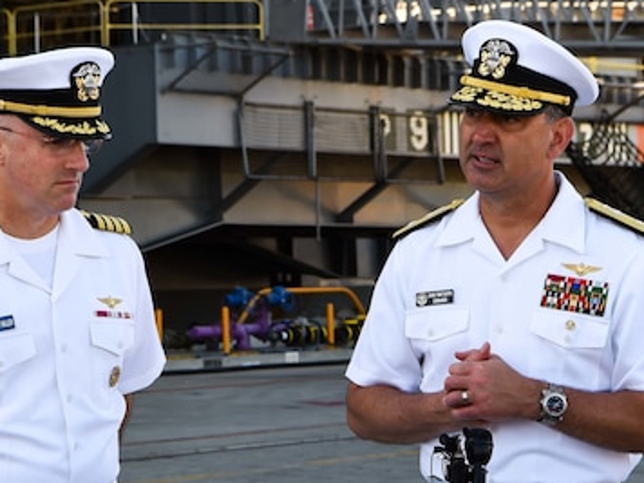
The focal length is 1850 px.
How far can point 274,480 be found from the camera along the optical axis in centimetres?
1389

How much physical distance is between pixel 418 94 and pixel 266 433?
20796 millimetres

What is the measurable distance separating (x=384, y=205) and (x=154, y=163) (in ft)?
20.9

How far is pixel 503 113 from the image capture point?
4059 mm

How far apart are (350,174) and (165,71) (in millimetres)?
6018

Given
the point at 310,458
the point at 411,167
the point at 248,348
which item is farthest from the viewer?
the point at 411,167

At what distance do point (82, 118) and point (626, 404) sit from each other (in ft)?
4.69

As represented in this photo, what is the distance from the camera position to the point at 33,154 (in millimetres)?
4289

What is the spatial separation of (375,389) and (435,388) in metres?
0.15

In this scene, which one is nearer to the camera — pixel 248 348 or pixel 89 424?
pixel 89 424

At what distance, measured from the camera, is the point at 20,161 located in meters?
4.28

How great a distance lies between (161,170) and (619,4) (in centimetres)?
882

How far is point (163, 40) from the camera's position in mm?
33193

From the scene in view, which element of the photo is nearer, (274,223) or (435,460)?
(435,460)

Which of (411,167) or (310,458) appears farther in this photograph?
(411,167)

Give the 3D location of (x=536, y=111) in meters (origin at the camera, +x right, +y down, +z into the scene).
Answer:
(0.47, -0.29, 4.09)

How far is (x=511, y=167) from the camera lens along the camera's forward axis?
4088 millimetres

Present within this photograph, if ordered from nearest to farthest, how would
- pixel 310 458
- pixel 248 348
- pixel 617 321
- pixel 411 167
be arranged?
1. pixel 617 321
2. pixel 310 458
3. pixel 248 348
4. pixel 411 167

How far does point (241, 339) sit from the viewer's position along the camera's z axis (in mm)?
31443

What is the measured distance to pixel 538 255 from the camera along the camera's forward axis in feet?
13.5

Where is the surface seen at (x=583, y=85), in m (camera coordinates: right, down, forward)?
(0.59, -0.35, 4.23)

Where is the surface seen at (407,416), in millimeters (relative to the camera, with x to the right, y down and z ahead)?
(189, 385, 4063)

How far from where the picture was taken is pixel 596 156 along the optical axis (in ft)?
124
